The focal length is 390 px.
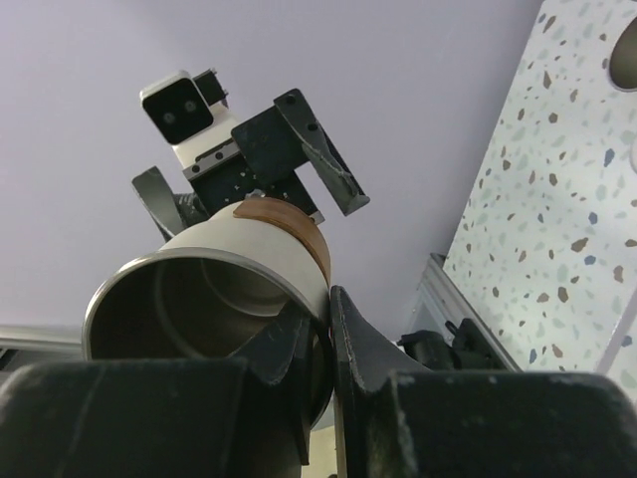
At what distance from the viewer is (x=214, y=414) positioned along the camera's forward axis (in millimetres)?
33

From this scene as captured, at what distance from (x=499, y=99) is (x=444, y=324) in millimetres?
433

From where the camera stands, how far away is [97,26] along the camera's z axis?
1.873ft

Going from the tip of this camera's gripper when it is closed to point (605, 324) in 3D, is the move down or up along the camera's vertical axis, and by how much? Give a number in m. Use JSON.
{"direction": "down", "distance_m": 0.072}

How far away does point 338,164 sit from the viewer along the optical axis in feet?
0.765

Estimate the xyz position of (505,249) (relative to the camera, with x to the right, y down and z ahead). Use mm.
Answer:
(286, 7, 625)

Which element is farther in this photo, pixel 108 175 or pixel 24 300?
pixel 24 300

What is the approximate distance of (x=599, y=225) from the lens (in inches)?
18.19

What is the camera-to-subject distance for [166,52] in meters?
0.599

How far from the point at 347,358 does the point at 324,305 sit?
0.052 m

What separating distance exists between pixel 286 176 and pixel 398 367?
0.896 ft

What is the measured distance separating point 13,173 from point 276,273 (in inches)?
29.57

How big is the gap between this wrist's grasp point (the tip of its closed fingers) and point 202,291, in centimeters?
6.6

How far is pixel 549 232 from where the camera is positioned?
1.759ft

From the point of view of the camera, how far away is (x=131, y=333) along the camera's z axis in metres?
0.148

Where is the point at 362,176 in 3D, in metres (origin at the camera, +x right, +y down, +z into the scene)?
(0.069, -0.130, 0.744)

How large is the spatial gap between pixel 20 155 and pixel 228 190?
0.556 meters

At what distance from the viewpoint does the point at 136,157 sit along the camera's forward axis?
0.668 m

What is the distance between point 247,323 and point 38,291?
2.558 feet

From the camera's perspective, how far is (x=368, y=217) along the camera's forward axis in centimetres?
78.8

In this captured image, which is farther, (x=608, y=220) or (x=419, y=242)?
(x=419, y=242)

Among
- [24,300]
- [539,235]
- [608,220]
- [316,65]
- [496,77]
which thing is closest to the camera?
[608,220]

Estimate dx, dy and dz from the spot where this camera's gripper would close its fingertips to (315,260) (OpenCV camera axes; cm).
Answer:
(-0.3, -1.2, 1.2)

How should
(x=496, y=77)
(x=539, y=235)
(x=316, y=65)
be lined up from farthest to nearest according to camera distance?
(x=496, y=77) > (x=316, y=65) > (x=539, y=235)

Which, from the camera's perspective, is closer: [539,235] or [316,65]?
[539,235]

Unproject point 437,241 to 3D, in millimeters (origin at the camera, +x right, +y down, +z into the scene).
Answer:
(238, -8, 839)

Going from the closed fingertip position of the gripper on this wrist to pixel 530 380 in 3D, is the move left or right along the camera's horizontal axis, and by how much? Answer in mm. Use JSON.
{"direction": "right", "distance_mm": 19}
